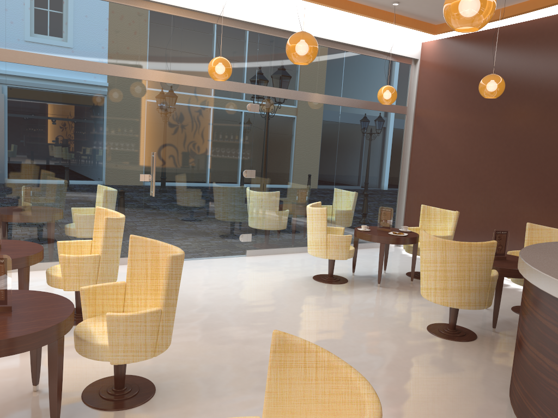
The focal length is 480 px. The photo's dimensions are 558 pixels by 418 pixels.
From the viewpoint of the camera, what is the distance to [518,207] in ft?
23.5

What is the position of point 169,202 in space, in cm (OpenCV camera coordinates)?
(-154, -10, 682)

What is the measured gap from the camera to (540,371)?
2.85 meters

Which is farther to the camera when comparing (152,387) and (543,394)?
(152,387)

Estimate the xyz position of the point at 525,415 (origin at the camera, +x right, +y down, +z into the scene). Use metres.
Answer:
(1.52, 1.28, 3.00)

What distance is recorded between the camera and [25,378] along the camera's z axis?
3382 millimetres

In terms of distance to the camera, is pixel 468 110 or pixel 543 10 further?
pixel 468 110

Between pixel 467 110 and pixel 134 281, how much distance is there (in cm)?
645

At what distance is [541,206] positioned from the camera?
6.83 m

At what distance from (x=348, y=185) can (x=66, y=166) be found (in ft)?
15.0

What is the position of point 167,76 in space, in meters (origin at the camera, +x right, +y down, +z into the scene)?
(-1.52, -1.80, 6.54)

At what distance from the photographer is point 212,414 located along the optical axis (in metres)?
3.09

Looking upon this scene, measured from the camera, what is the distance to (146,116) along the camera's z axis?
6.49 metres

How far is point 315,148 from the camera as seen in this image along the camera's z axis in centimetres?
800

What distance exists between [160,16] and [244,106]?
1692 millimetres

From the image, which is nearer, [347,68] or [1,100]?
[1,100]

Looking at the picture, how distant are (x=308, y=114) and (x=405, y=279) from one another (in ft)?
9.90

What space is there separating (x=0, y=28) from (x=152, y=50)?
1.75m

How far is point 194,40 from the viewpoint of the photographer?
21.9 ft

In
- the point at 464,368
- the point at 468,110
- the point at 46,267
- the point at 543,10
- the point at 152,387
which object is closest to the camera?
the point at 152,387

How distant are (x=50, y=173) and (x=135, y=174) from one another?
3.40ft

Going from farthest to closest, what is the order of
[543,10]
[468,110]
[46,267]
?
[468,110]
[543,10]
[46,267]

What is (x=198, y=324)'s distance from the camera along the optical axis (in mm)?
4604
